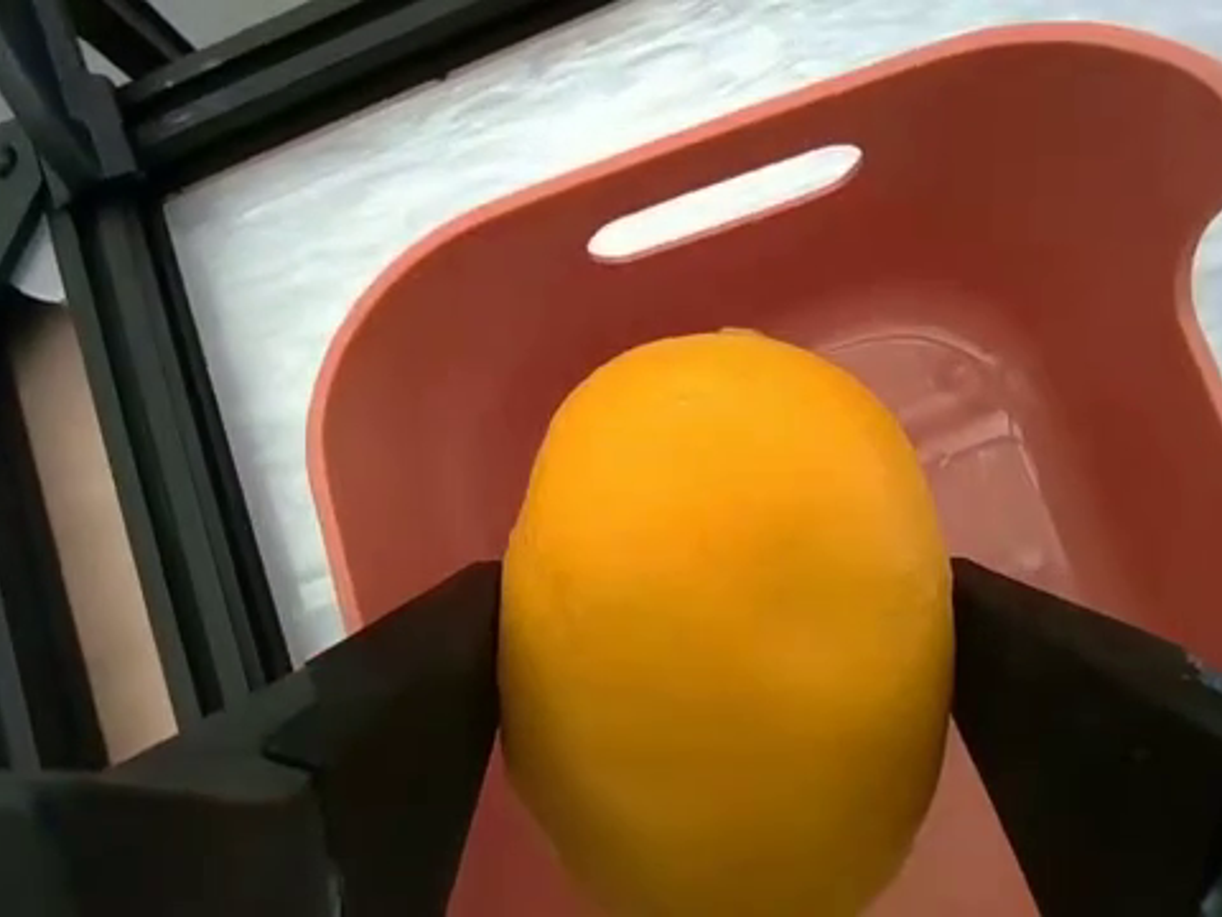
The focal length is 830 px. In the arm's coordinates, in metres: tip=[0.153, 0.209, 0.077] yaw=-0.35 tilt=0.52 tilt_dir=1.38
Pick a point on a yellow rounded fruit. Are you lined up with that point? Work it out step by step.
Yellow rounded fruit: at (729, 622)
Where the gripper would land: (714, 610)
Offset right in the picture ≈ 0.001 m
Offset up in the picture ≈ -0.001 m
Picture right, in the arm's axes = (cos(yaw), sin(yaw)) = (cos(-0.35), sin(-0.35)) = (0.939, -0.343)
Picture up, in the arm's axes = (-sin(yaw), cos(yaw)) = (0.343, 0.939)
Move = offset right × picture right + offset up × picture up = 0.001 × (0.939, -0.343) + (-0.001) × (0.343, 0.939) = (0.001, -0.001) m
Target = tip + move = (0.153, 0.209) + (0.001, -0.001) = (0.154, 0.208) m
Distance to move = √(0.001² + (-0.001)²) = 0.001 m
Lined up (within 0.02 m)? 0.001 < 0.02, so yes
